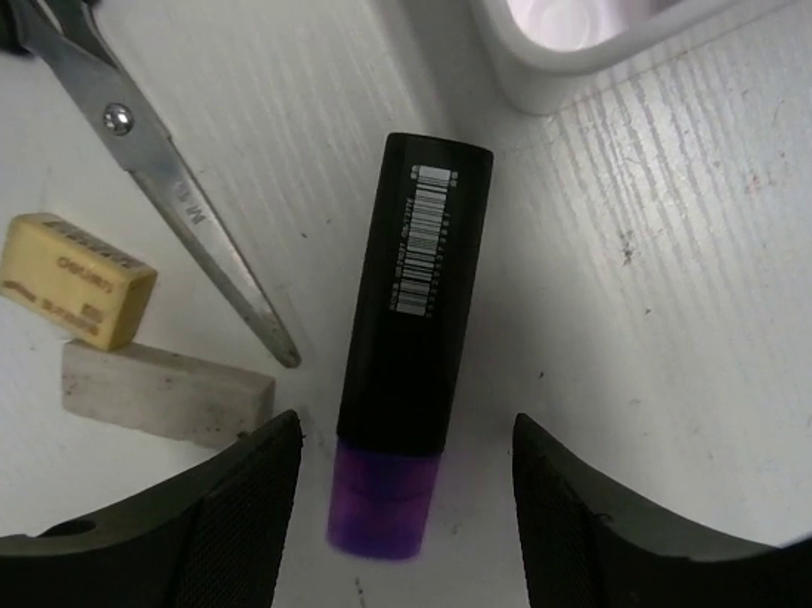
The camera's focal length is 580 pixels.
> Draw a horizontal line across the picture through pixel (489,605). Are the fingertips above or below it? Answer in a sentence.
In the picture, the fingertips are above pixel (489,605).
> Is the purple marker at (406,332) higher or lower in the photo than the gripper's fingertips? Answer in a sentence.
The purple marker at (406,332) is higher in the photo.
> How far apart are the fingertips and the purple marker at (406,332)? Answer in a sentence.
The fingertips are 31mm from the purple marker at (406,332).
